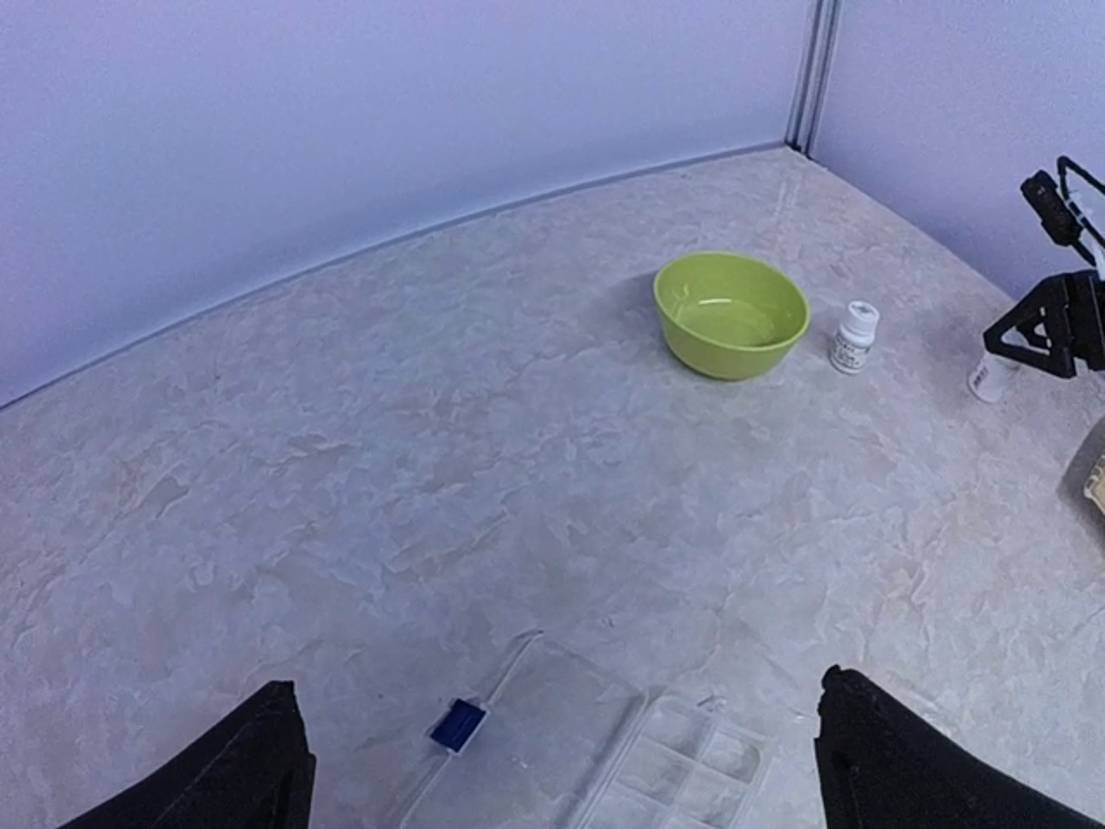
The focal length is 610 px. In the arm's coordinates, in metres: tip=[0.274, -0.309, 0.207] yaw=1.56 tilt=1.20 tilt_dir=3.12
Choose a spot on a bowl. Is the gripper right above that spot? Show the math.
Bowl: pixel (734, 315)
Spot straight below the gripper: (556, 817)
Gap right in the image ≈ 0.141 m
Gap up in the image ≈ 0.336 m
Image right, in the arm's axes = (cos(yaw), sin(yaw)) = (cos(1.56), sin(1.56)) = (0.011, 1.000)
Image up, in the arm's axes = (-sin(yaw), cos(yaw)) = (-1.000, 0.011)
Move = gap right × image right + gap up × image up = 0.141 × (0.011, 1.000) + 0.336 × (-1.000, 0.011) = (-0.334, 0.145) m
Target = tip + move = (0.274, -0.309) + (-0.334, 0.145) = (-0.060, -0.164) m
Distance to move = √((-0.334)² + 0.145²) = 0.364 m
Lined up (within 0.02 m)? 0.364 ≥ 0.02, so no
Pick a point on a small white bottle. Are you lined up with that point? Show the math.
Small white bottle: pixel (853, 341)
Spot straight below the gripper: (556, 817)
Gap right in the image ≈ 0.222 m
Gap up in the image ≈ 0.289 m
Image right, in the arm's axes = (cos(yaw), sin(yaw)) = (cos(1.56), sin(1.56)) = (0.011, 1.000)
Image up, in the arm's axes = (-sin(yaw), cos(yaw)) = (-1.000, 0.011)
Move = gap right × image right + gap up × image up = 0.222 × (0.011, 1.000) + 0.289 × (-1.000, 0.011) = (-0.287, 0.225) m
Target = tip + move = (0.274, -0.309) + (-0.287, 0.225) = (-0.013, -0.084) m
Distance to move = √((-0.287)² + 0.225²) = 0.365 m
Lined up (within 0.02 m)? 0.365 ≥ 0.02, so no
